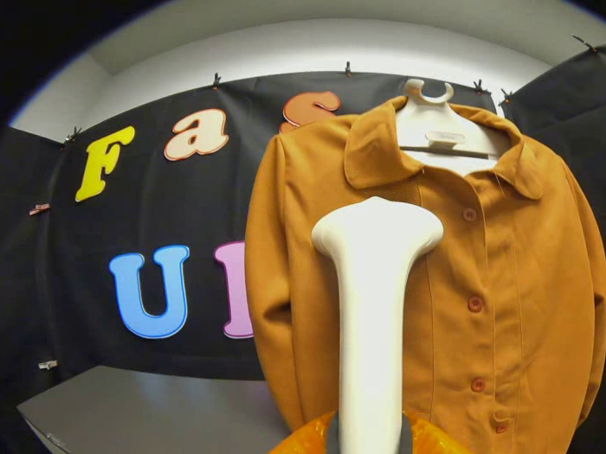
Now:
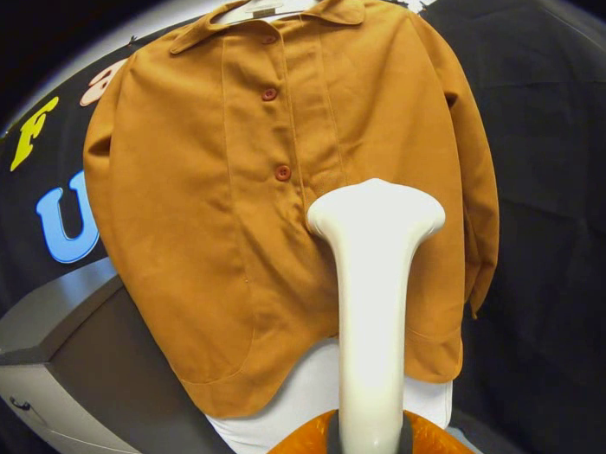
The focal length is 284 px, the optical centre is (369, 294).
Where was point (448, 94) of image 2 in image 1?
[596, 297]
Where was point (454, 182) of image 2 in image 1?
[588, 378]
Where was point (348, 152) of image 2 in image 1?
[529, 364]
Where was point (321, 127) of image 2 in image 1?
[515, 341]
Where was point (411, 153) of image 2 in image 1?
[568, 359]
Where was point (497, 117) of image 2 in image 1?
hidden
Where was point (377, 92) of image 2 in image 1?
[554, 301]
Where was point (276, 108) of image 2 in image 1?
[483, 318]
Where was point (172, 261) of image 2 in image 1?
hidden
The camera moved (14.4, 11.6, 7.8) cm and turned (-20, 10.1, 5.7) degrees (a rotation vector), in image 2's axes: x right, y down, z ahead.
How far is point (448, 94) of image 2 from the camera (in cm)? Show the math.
Same point in image 1: (596, 297)
Lens distortion: too large to triangulate
Depth by eye ≈ 21.9 cm
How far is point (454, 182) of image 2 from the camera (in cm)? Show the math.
Same point in image 1: (588, 378)
Lens distortion: too large to triangulate
Depth by eye ≈ 24.3 cm
